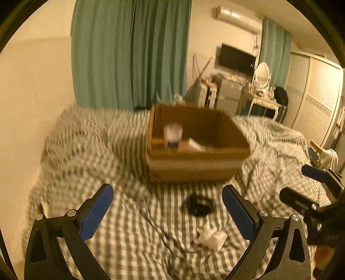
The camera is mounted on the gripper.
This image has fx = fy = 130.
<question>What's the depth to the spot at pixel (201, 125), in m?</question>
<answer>It's 0.509 metres away.</answer>
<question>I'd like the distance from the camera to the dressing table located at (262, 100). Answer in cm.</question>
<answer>It's roughly 175.4 centimetres from the lens.</answer>
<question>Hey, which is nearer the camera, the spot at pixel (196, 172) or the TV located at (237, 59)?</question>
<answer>The nearer one is the spot at pixel (196, 172).</answer>
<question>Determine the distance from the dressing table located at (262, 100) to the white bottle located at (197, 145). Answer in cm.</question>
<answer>They're about 218.7 centimetres apart.</answer>
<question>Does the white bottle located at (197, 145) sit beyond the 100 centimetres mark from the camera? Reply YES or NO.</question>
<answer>NO</answer>
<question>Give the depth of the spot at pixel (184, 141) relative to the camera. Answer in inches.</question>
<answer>Roughly 21.0 inches.</answer>
